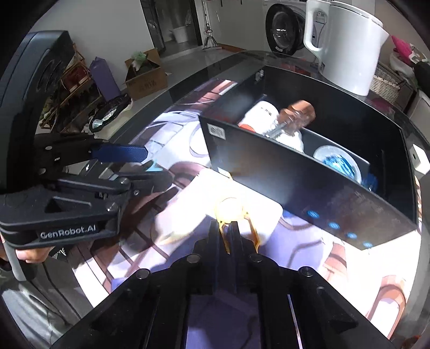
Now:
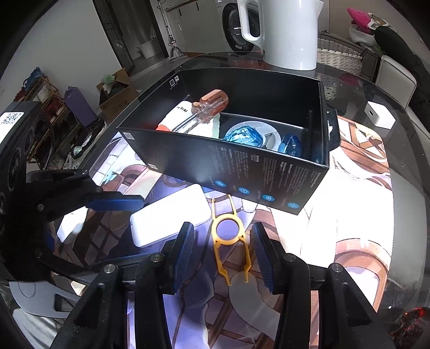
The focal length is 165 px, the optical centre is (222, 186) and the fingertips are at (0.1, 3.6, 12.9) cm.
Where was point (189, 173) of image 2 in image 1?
[271, 190]
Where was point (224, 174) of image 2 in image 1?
[320, 205]
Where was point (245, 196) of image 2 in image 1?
[329, 229]
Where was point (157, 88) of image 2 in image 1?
[244, 80]
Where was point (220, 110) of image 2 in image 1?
[305, 124]
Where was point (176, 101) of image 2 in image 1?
[255, 100]
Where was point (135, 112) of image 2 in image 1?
[218, 101]
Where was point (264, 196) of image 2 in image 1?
[349, 234]
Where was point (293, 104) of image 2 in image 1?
[370, 139]
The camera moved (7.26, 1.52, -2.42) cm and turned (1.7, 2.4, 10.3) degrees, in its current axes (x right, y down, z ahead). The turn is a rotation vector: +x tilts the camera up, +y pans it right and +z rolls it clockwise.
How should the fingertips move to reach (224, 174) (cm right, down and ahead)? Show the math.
In image 1: (320, 205)
Lens distortion: too large to triangulate
Depth ~ 12.6 cm
Right of the camera = (x - centre x) * depth / focal length = (224 - 222) * 12.6 / 165 = 0.2 cm
Down from the camera = (y - centre y) * depth / focal length = (174 - 186) * 12.6 / 165 = -0.9 cm
From the fingertips = (right, down, depth) - fingertips = (0.2, -0.9, 12.6) - (0.1, 3.6, 12.9) = (0.1, -4.5, -0.3) cm
Between the fingers? no
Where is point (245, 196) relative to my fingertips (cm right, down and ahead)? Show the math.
In image 1: (329, 229)
Lens distortion: too large to triangulate
Depth ~ 14.4 cm
Right of the camera = (x - centre x) * depth / focal length = (245 - 222) * 14.4 / 165 = 2.0 cm
Down from the camera = (y - centre y) * depth / focal length = (196 - 186) * 14.4 / 165 = 0.9 cm
From the fingertips = (right, down, depth) - fingertips = (2.0, 0.9, 14.4) - (0.1, 3.6, 12.9) = (1.9, -2.7, 1.5) cm
Between the fingers? no
